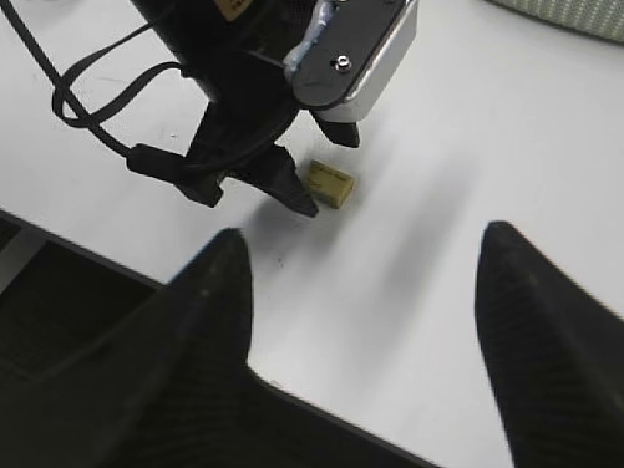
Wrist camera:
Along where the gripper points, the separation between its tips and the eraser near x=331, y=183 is 24 centimeters.
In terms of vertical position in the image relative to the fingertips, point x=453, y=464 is further down.
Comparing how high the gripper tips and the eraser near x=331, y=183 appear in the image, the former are lower.
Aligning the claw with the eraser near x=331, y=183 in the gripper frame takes 2 centimeters left and 11 centimeters down.
